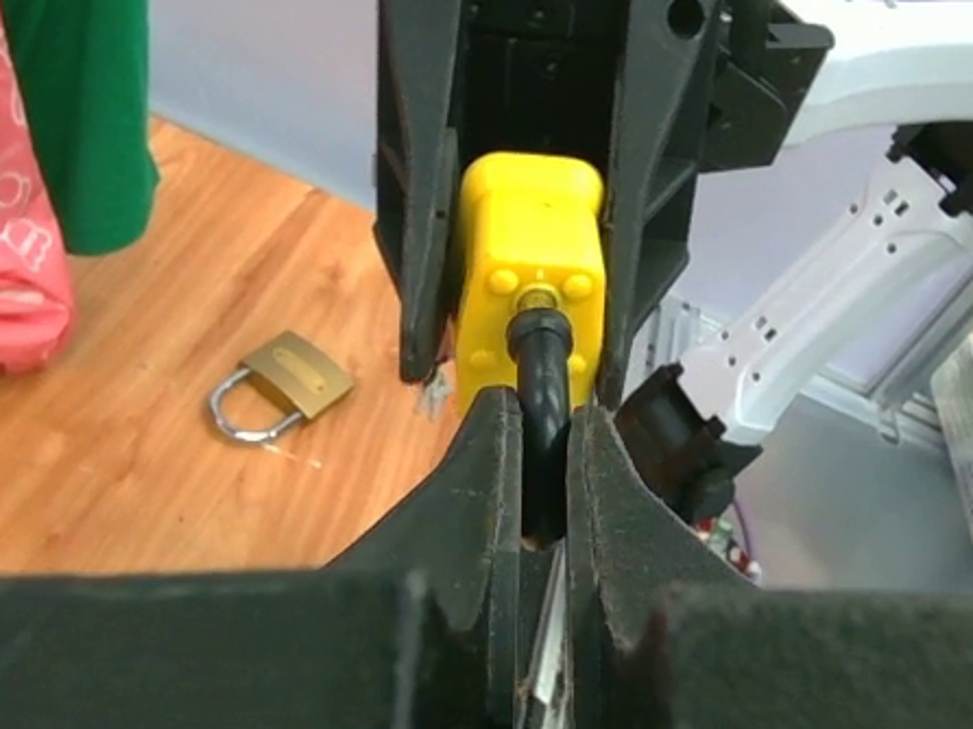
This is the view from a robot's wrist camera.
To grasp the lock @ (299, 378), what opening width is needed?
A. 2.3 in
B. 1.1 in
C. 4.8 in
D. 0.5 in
A
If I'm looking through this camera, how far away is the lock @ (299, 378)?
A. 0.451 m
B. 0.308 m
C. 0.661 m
C
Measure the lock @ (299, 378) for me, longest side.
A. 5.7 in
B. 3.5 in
B
